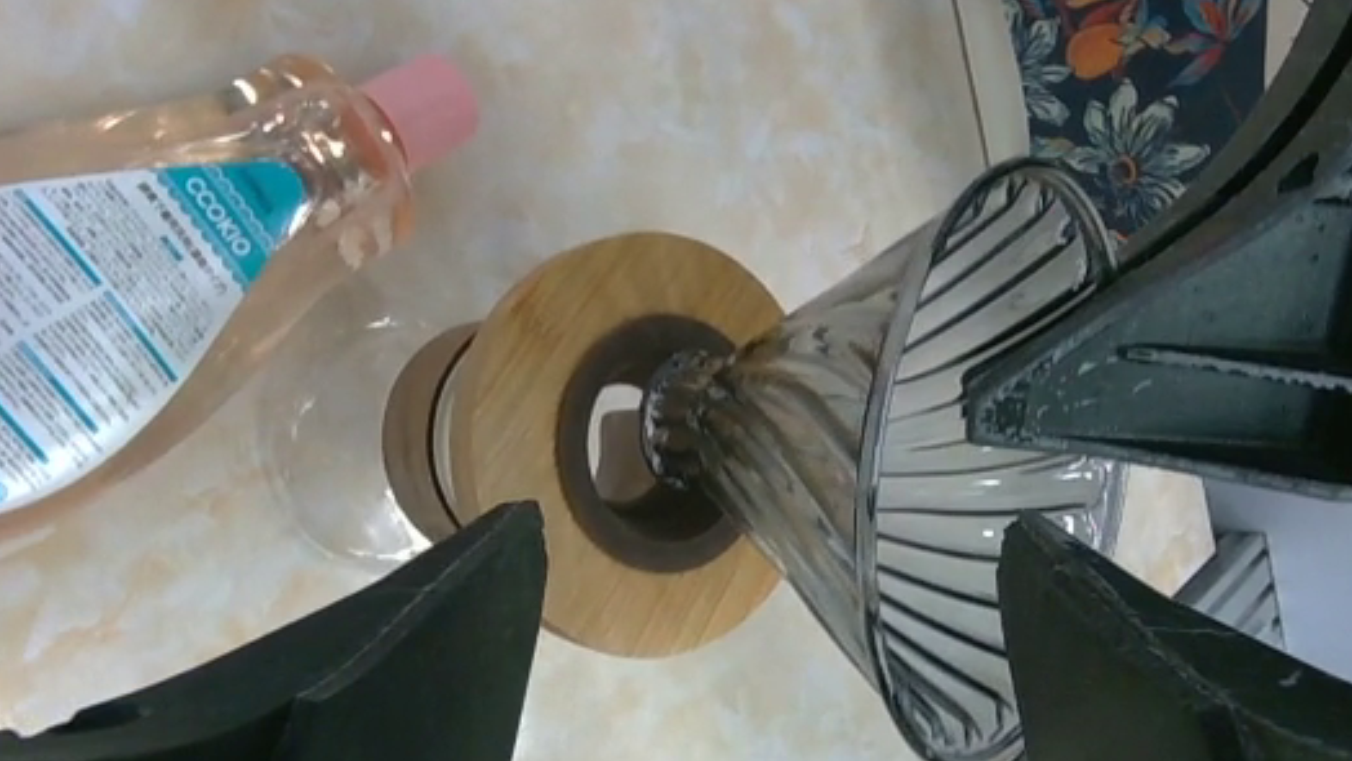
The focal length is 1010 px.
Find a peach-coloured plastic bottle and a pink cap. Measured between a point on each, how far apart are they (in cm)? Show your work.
Peach-coloured plastic bottle: at (117, 261), depth ≈ 24.5 cm
Pink cap: at (427, 101), depth ≈ 30.9 cm
Difference in the image plane ≈ 8.0 cm
Depth difference = 30.9 - 24.5 = 6.4 cm
Distance = sqrt(difference in the image plane^2 + depth difference^2) = sqrt(8.0^2 + 6.4^2) = 10.2 cm
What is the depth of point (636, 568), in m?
0.231
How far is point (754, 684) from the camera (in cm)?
44.4
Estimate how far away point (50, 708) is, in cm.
27.6
